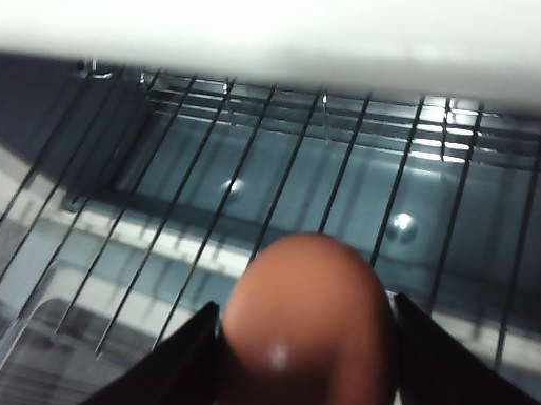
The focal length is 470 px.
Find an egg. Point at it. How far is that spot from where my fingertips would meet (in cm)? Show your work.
Where the fingertips would meet: pixel (307, 313), depth ≈ 12.3 cm
Egg: pixel (308, 368), depth ≈ 9.2 cm
Ahead = object depth - fingertip depth = 9.2 - 12.3 = -3.1 cm
Right of the fingertips ≈ 0.0 cm
Down from the fingertips ≈ 0.3 cm
Distance = √(ahead² + right² + down²) = √((-3.1)² + 0.0² + 0.3²) = 3.1 cm
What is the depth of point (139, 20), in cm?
7.8
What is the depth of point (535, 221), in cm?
22.2
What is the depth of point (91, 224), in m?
0.26
